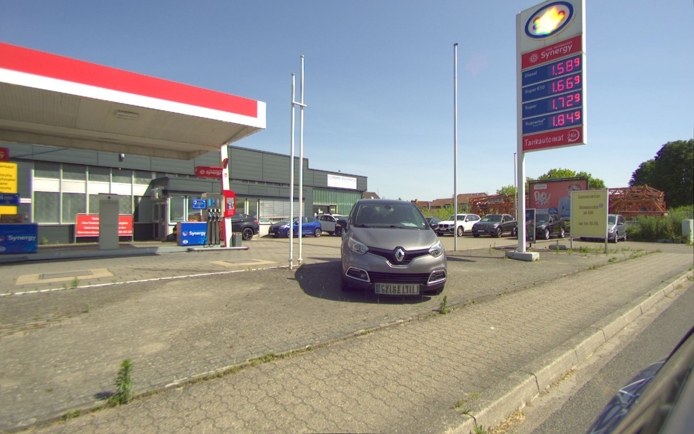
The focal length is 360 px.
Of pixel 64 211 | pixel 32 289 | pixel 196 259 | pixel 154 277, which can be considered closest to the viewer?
pixel 32 289

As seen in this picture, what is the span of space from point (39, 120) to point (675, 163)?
83.6m

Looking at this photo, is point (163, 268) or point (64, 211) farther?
point (64, 211)

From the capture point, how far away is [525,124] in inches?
420

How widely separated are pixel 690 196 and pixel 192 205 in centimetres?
7957

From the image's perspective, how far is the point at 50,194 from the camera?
695 inches

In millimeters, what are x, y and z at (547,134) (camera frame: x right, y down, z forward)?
(5844, -2148, 10221)

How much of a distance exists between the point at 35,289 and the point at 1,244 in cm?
687

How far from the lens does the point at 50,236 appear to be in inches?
686

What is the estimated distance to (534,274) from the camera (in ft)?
26.1

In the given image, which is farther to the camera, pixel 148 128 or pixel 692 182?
pixel 692 182

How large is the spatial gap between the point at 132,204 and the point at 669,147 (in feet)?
271

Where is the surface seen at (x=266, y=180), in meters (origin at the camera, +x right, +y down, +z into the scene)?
(-5.64, -2.35, 26.85)

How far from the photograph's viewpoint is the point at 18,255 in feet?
34.2

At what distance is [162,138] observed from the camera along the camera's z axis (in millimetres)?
13075

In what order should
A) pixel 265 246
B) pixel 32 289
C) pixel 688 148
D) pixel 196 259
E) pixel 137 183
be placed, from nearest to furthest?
pixel 32 289, pixel 196 259, pixel 265 246, pixel 137 183, pixel 688 148

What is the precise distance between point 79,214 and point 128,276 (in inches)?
549

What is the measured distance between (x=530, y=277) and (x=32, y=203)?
21.0m

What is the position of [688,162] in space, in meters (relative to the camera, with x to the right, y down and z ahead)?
(57.50, -8.05, 59.72)

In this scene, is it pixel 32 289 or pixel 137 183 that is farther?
pixel 137 183

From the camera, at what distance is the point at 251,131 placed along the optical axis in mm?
12152

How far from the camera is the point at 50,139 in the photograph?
1414cm

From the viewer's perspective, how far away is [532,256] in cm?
1037
